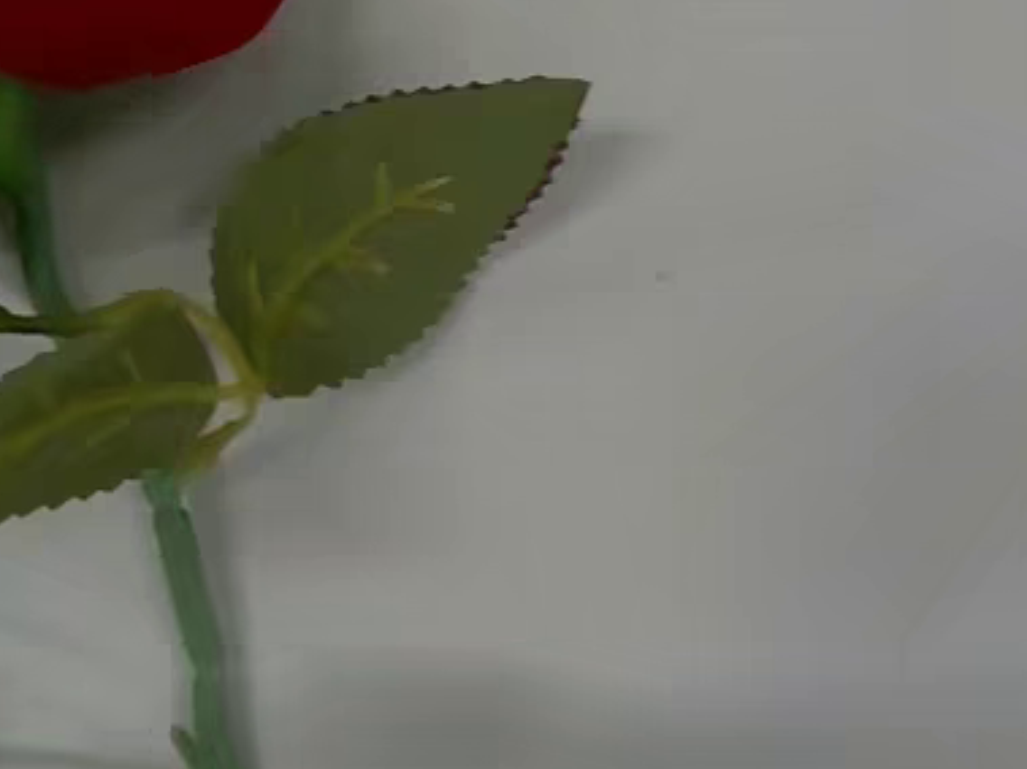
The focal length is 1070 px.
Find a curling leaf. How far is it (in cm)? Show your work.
Pixel: (331, 250)
Endpoints: (226, 320), (580, 84)
Span in pixels = sqrt((580 - 226)^2 + (320 - 84)^2) = 425 px
Actual span ≈ 5.1 cm
Distance = focal length * actual span / span in pixels = 1070 * 5.1 / 425 = 12.8 cm
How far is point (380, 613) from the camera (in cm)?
16.2
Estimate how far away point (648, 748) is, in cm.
16.6
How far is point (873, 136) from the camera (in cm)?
13.6
